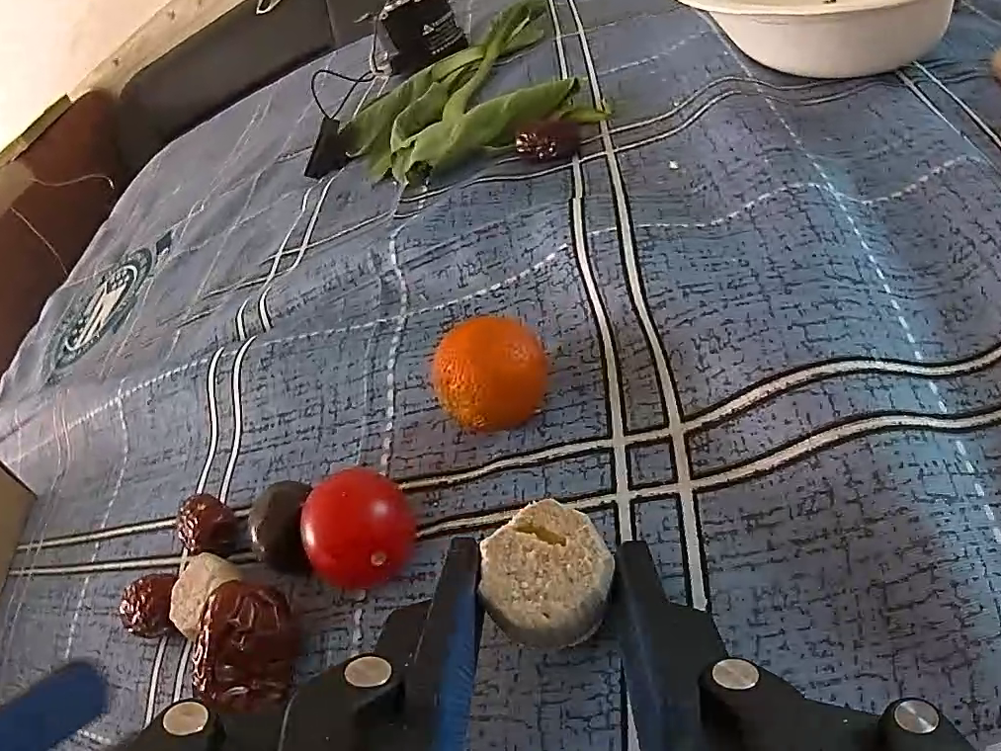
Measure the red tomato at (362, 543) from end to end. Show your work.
Physical span ≈ 2.9 cm
Edges: (334, 474), (379, 582)
Span in pixels = √((379 - 334)² + (582 - 474)²) = 117 px
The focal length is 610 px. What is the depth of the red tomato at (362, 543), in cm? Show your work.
Depth = focal length × physical span / span in pixels = 610 × 2.9 / 117 = 15.1 cm
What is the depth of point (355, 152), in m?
0.321
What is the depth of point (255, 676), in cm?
12.7
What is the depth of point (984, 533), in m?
0.100
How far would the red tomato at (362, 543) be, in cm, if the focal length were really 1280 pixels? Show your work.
Depth = focal length × physical span / span in pixels = 1280 × 2.9 / 117 = 31.7 cm
